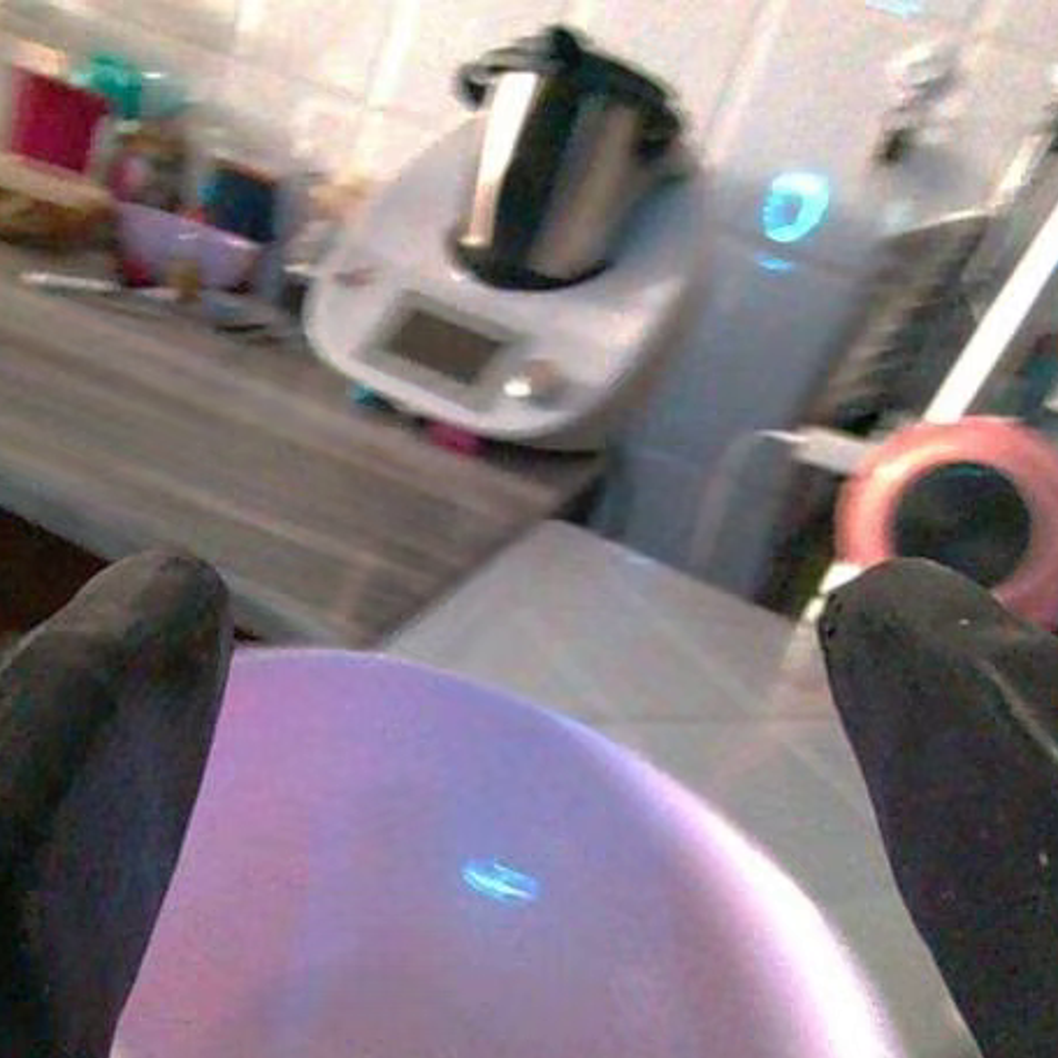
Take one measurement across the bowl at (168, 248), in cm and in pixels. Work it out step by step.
Actual span ~ 13.3 cm
Opposite edges: (118, 234), (250, 272)
Span in pixels = sqrt((250 - 118)**2 + (272 - 234)**2) = 137 px
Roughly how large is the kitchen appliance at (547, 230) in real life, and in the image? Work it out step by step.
Actual span ~ 30.5 cm
Opposite edges: (425, 414), (648, 80)
Span in pixels = sqrt((648 - 425)**2 + (414 - 80)**2) = 402 px
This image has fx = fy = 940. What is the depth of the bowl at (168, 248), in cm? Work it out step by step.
Distance = focal length * actual span / span in pixels = 940 * 13.3 / 137 = 91.3 cm
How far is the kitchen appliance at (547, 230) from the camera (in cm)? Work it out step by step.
Distance = focal length * actual span / span in pixels = 940 * 30.5 / 402 = 71.3 cm
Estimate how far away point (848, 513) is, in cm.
57.7
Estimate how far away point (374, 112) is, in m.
1.014
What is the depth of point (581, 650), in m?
0.431
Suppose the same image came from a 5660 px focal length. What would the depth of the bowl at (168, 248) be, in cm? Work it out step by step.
Distance = focal length * actual span / span in pixels = 5660 * 13.3 / 137 = 549.5 cm
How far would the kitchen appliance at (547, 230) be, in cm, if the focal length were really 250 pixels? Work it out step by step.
Distance = focal length * actual span / span in pixels = 250 * 30.5 / 402 = 19.0 cm
